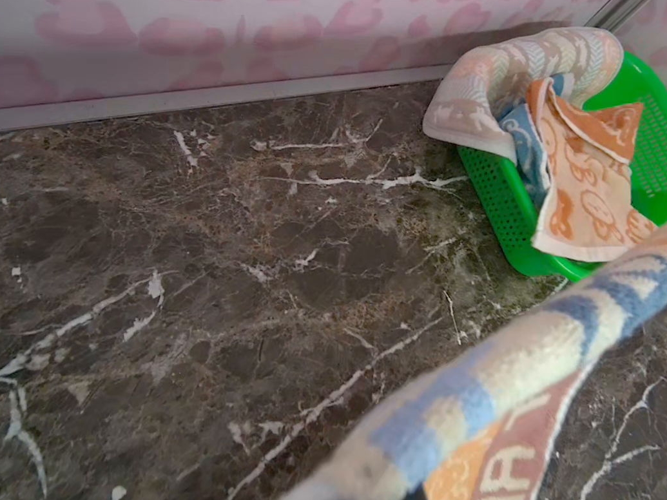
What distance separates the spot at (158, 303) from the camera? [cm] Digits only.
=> 38.3
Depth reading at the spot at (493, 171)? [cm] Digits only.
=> 46.8
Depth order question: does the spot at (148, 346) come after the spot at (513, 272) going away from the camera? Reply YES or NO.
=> NO
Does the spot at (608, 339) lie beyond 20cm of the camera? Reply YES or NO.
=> NO
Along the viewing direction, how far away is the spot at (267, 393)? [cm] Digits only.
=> 38.6
